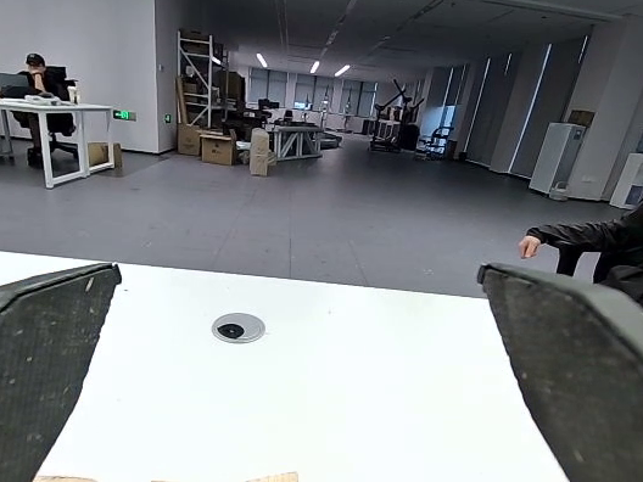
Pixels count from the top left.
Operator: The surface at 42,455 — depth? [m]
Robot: 0.067 m.
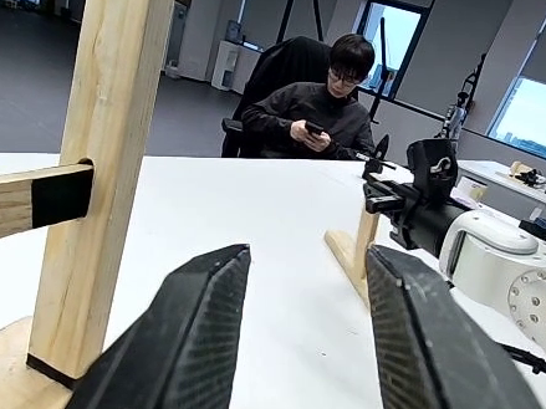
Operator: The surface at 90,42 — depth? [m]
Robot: 0.200 m.
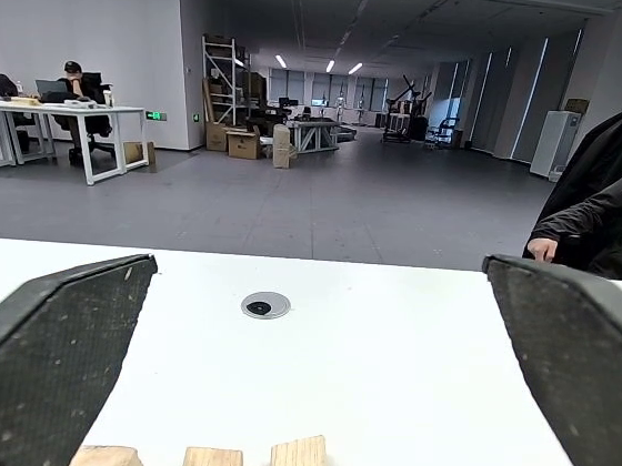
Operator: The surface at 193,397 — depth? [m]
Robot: 0.276 m.
